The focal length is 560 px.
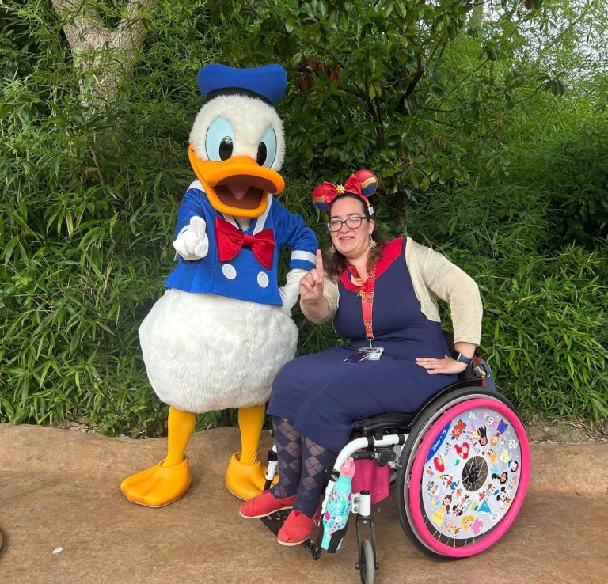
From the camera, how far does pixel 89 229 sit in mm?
2828

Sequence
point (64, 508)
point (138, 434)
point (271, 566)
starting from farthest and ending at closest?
point (138, 434) > point (64, 508) > point (271, 566)

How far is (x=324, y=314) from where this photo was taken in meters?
2.21

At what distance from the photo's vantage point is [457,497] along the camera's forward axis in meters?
1.88

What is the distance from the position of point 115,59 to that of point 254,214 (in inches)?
63.8

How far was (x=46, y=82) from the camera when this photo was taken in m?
3.31

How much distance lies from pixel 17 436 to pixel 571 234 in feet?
11.4

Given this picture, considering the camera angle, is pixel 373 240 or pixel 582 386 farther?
pixel 582 386

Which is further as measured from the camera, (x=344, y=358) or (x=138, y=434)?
(x=138, y=434)

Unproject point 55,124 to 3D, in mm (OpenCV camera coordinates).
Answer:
(-1305, -880, 2939)

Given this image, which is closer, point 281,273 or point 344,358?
point 344,358

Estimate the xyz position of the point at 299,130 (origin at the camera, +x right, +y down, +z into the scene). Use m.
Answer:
(-0.02, -0.81, 2.79)

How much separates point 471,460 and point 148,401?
1.66 meters

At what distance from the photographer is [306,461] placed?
1907 millimetres

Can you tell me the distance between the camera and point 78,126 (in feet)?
9.45

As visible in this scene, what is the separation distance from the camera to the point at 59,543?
2.04 meters

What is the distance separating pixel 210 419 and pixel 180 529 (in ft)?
2.53

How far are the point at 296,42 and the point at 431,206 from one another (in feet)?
4.71

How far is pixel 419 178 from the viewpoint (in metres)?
2.71

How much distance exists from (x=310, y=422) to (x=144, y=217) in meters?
1.57

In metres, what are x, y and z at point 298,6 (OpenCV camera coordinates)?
(-0.02, -1.13, 2.22)

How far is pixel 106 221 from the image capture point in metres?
2.85

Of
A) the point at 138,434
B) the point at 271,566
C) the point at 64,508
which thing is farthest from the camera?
the point at 138,434
